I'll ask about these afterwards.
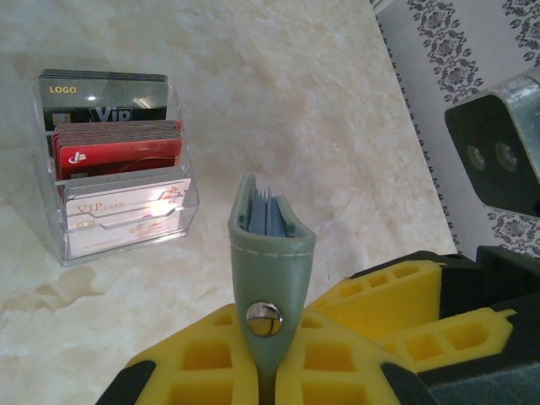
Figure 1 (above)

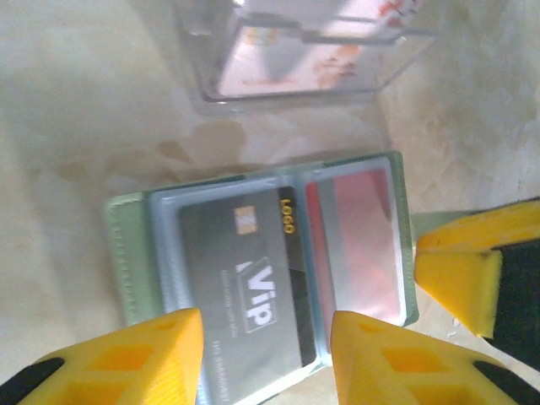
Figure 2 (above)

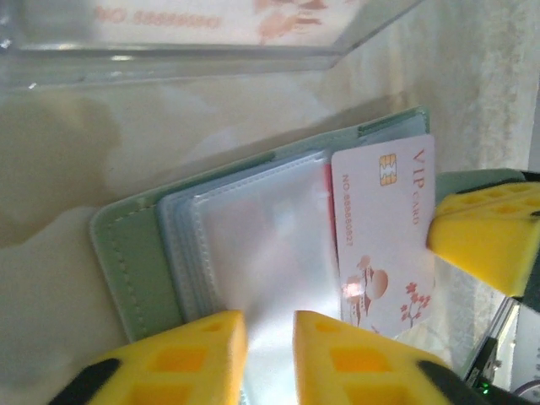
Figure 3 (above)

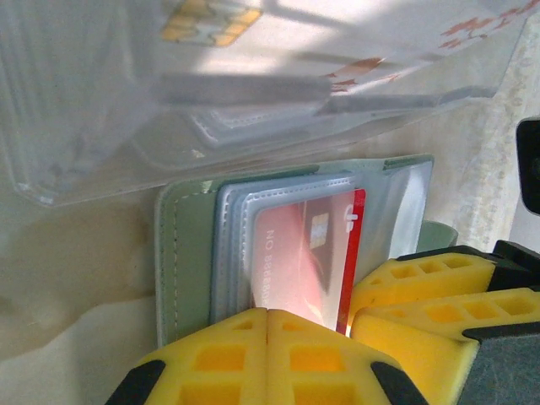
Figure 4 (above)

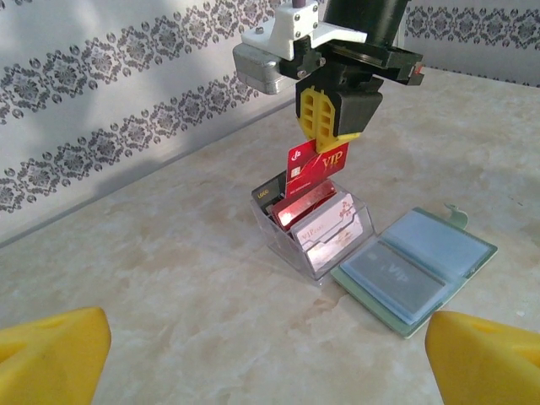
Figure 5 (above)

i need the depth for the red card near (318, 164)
approximately 32.6 cm
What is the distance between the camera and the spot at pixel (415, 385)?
approximately 28.2 cm
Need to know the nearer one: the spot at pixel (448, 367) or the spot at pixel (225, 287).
the spot at pixel (448, 367)
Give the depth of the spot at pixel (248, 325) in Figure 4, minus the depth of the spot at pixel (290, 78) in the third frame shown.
-3.0 cm
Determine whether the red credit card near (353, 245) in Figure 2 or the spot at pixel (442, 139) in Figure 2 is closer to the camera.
the red credit card near (353, 245) in Figure 2
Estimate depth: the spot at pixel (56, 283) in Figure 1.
approximately 24.4 cm
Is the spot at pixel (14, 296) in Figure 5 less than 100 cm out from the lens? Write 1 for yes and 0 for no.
1
